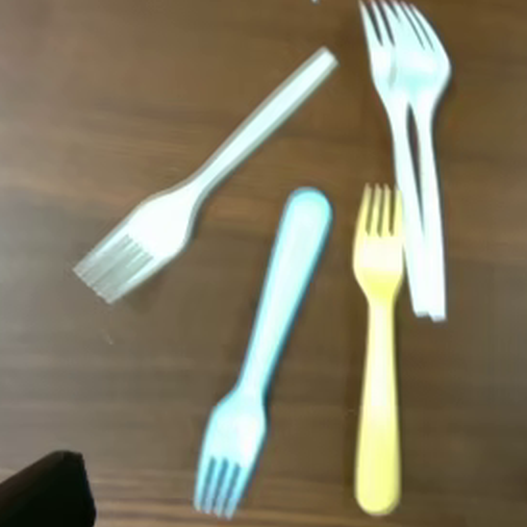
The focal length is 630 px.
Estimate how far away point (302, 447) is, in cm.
30.4
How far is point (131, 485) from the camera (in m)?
0.29
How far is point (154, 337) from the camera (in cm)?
29.5
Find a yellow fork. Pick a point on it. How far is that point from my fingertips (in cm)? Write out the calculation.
Where the fingertips would meet: pixel (335, 481), depth ≈ 9.5 cm
Yellow fork: pixel (381, 241), depth ≈ 31.6 cm
Forward = object depth - fingertip depth = 31.6 - 9.5 = 22.1 cm
Right of the fingertips ≈ 2.1 cm
Down from the fingertips ≈ -4.4 cm
Straight-line distance = √(forward² + right² + down²) = √(22.1² + 2.1² + (-4.4)²) = 22.6 cm
